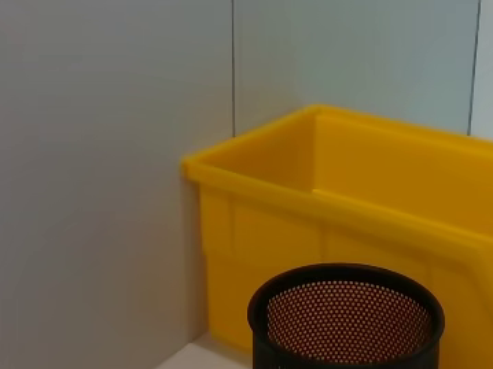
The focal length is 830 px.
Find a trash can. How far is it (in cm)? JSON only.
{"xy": [346, 334], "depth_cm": 38.4}
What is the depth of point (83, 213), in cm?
41.3
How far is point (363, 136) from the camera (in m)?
0.554
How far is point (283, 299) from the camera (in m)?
0.373
